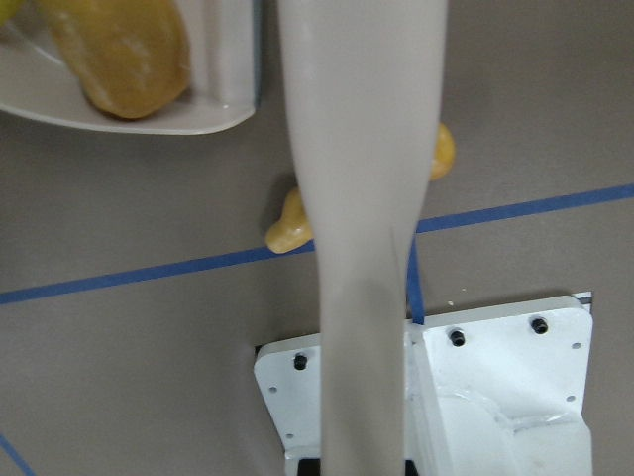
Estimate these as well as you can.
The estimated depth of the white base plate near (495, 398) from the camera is 37.9 centimeters.
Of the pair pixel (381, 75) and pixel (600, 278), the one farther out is pixel (600, 278).
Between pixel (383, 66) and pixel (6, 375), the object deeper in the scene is pixel (6, 375).
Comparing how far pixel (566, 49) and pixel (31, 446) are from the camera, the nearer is pixel (566, 49).
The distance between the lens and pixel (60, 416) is 41.3 centimeters.
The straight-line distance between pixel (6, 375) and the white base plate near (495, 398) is 41.3 centimeters.
